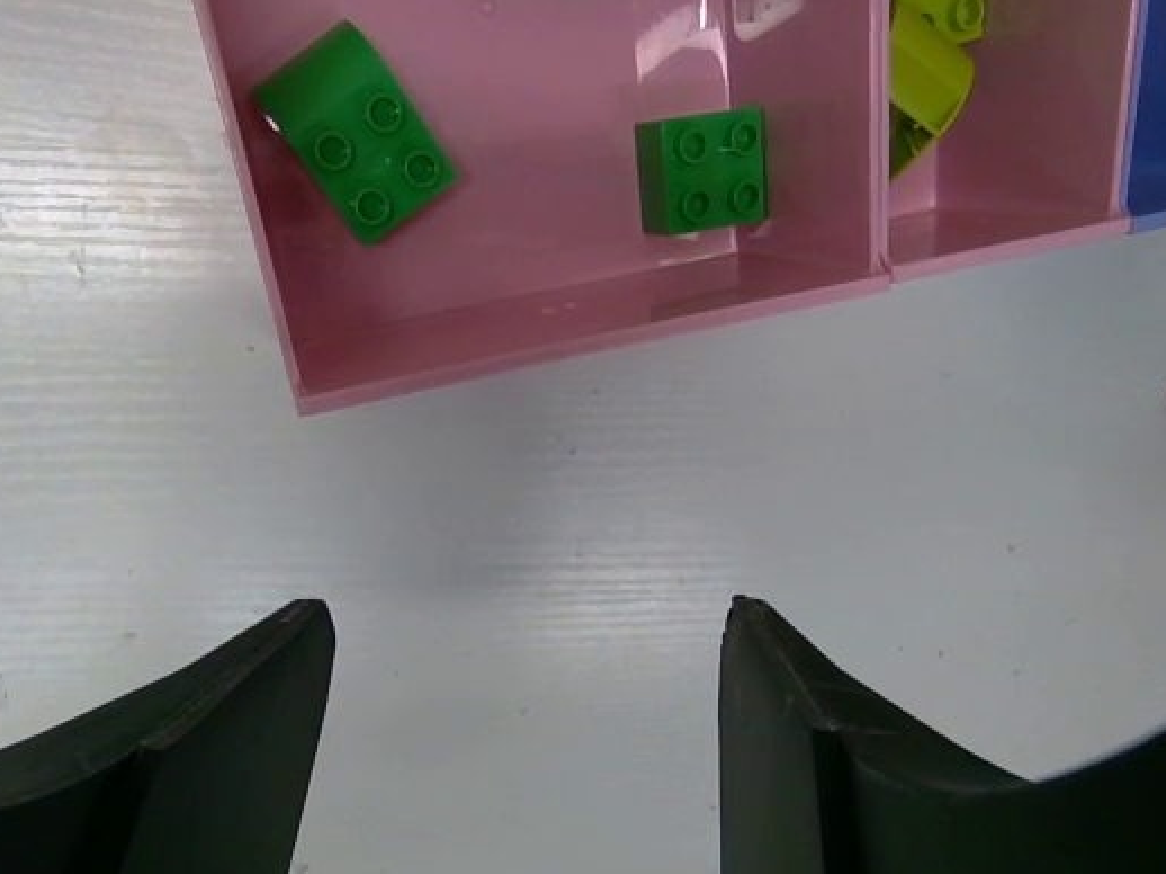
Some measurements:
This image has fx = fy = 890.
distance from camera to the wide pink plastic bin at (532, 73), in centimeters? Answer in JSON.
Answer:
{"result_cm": 24.9}
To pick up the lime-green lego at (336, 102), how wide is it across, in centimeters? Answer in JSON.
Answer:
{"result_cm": 3.1}
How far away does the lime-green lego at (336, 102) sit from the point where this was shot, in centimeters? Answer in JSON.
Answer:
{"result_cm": 22.1}
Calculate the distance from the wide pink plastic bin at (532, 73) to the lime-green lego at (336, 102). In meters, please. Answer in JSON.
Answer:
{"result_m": 0.061}
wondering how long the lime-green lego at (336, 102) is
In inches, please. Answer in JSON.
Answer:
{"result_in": 1.9}
